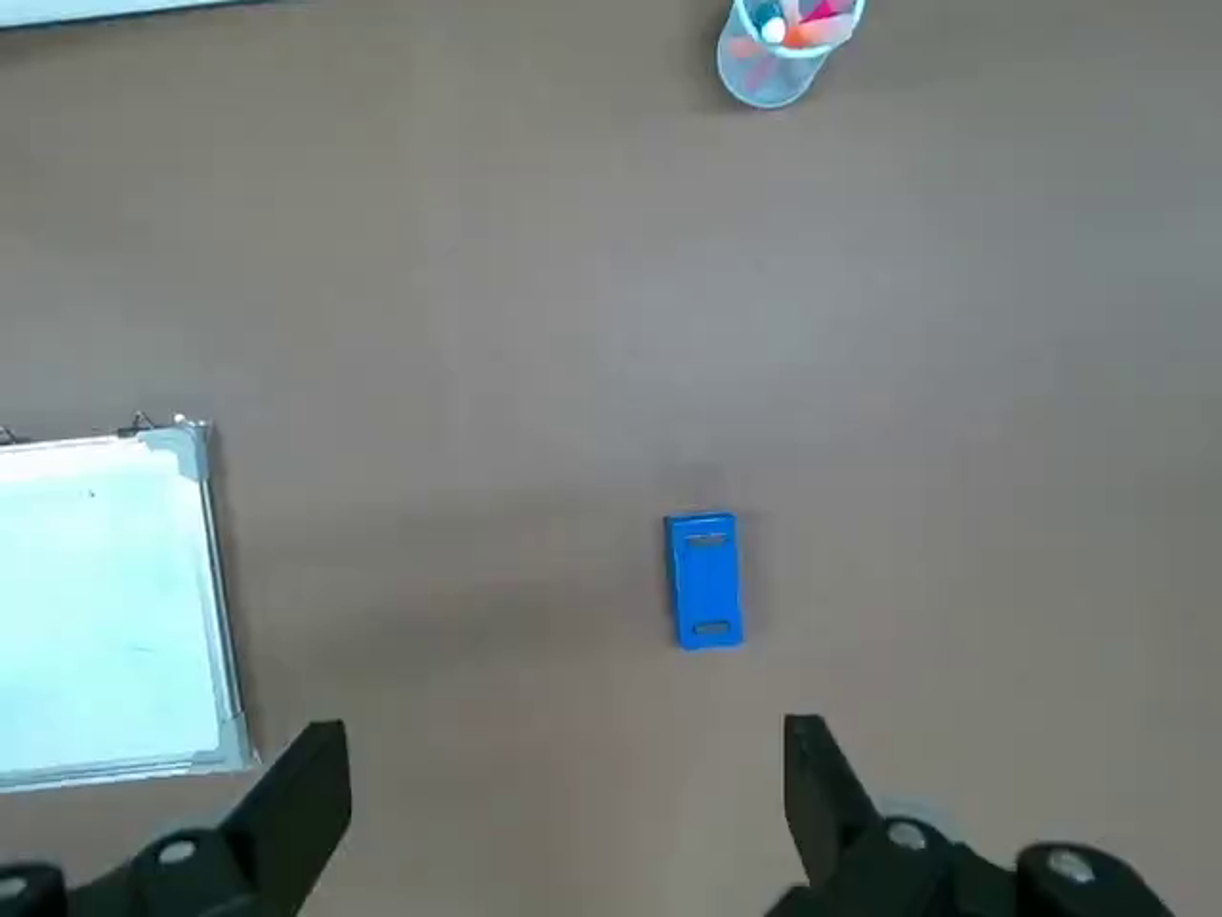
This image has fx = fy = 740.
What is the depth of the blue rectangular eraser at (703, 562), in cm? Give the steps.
Real size ≈ 11.0 cm
Endpoints: (700, 515), (709, 646)
Size in the image = √((709 − 700)² + (646 − 515)²) = 131 px
Depth = focal length × real size / size in the image = 740 × 11.0 / 131 = 62.1 cm
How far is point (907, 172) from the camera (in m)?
0.599
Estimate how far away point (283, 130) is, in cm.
59.6
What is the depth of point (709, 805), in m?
0.643
